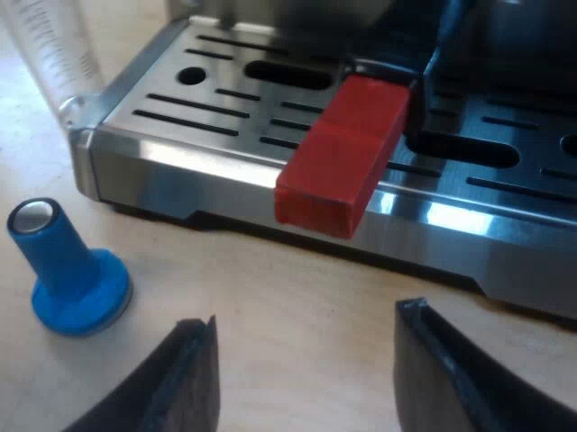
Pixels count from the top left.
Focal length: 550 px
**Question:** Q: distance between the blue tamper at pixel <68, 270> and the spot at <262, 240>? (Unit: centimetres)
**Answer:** 10.7 centimetres

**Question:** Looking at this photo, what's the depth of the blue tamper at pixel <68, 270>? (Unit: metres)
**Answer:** 0.271 metres

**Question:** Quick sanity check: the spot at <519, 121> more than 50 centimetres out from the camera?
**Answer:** no

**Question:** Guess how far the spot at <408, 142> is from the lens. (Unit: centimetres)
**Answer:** 29.2 centimetres

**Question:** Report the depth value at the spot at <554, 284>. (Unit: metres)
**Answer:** 0.255 metres

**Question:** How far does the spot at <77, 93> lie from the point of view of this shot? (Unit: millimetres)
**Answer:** 382 millimetres

